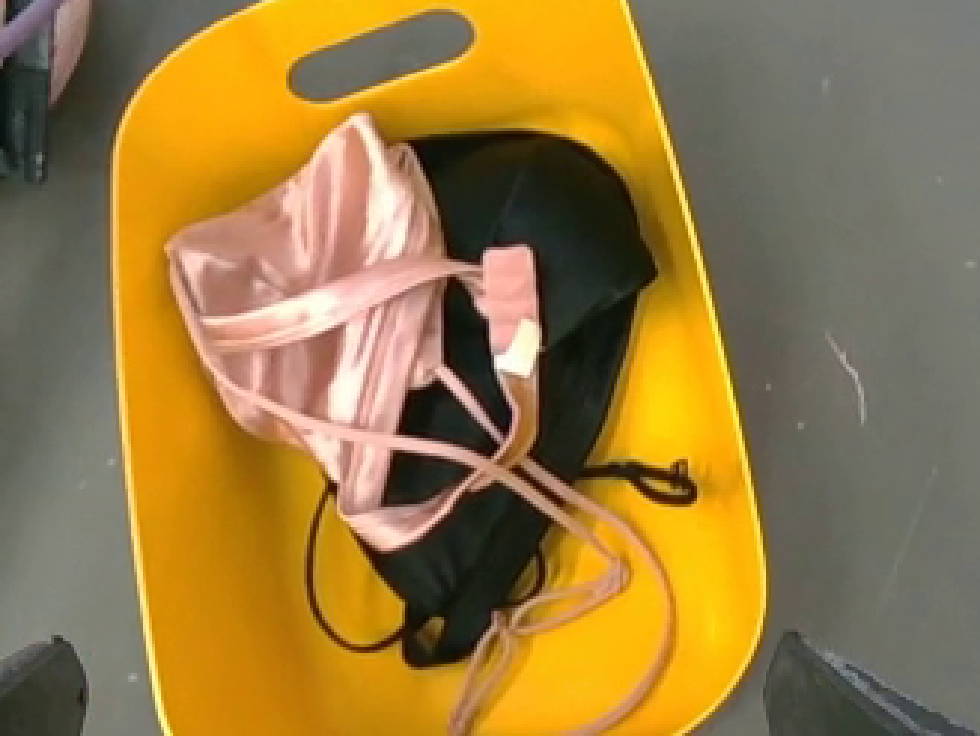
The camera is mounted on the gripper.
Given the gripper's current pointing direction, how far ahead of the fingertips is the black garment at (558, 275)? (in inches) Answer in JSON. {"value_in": 11.0}
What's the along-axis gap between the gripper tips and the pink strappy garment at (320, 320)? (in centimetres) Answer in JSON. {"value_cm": 26.1}
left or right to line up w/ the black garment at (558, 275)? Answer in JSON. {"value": "right"}
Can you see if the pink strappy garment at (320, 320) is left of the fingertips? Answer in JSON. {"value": true}
